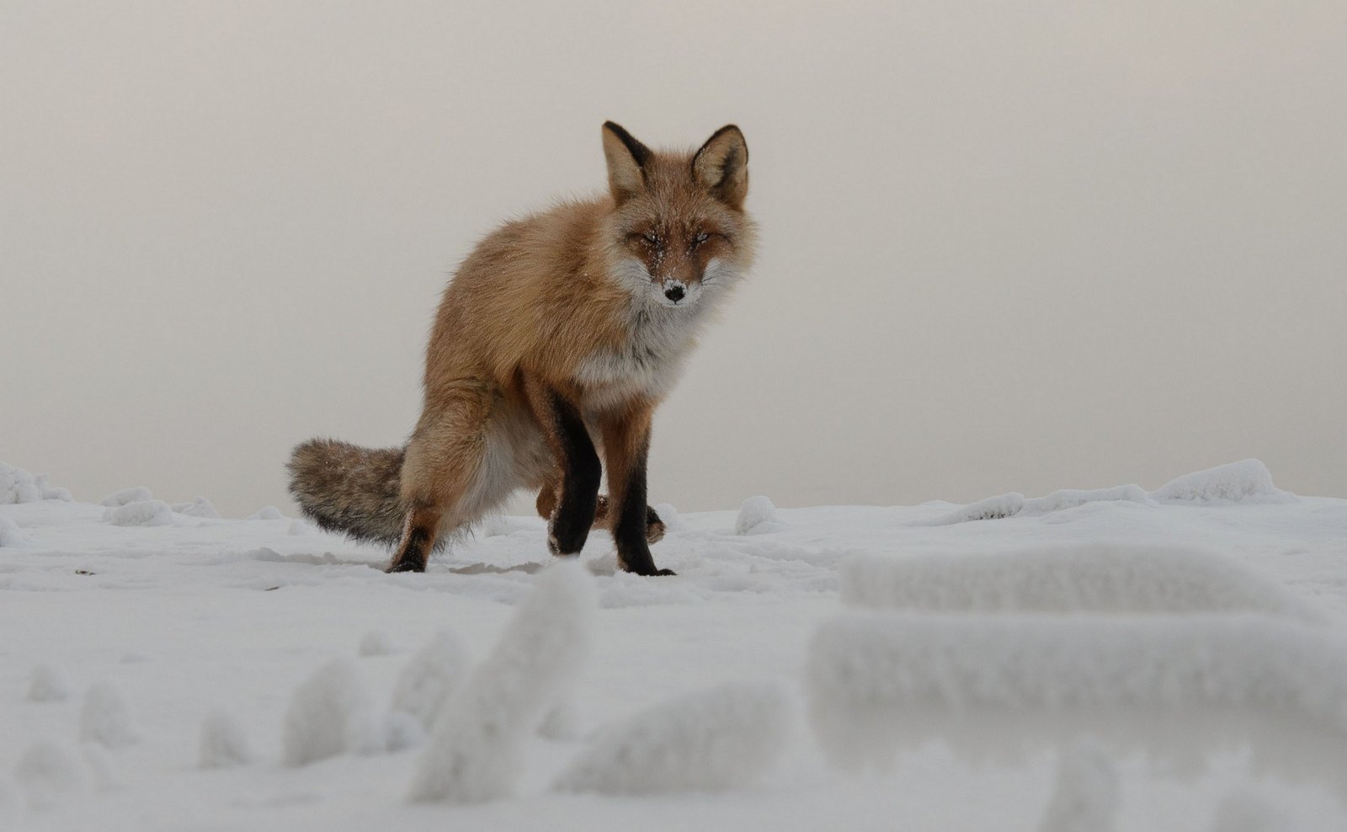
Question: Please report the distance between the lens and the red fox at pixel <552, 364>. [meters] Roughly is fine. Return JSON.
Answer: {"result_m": 1.8}

